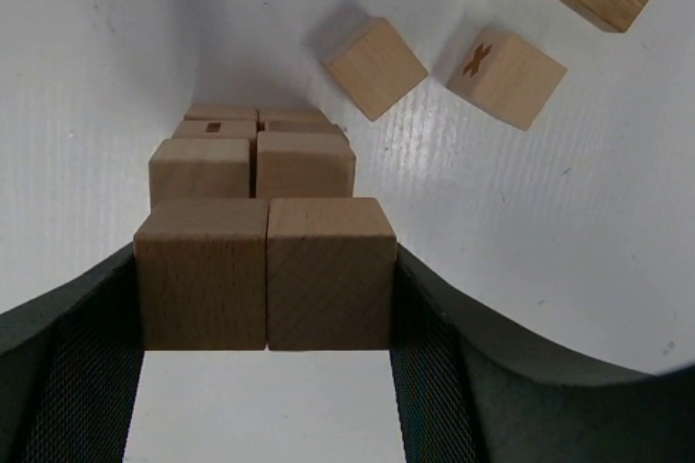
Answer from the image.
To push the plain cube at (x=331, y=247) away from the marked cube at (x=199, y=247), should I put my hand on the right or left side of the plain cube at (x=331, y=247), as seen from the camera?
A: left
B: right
A
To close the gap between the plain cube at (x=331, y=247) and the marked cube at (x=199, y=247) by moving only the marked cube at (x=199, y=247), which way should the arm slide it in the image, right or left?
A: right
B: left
A
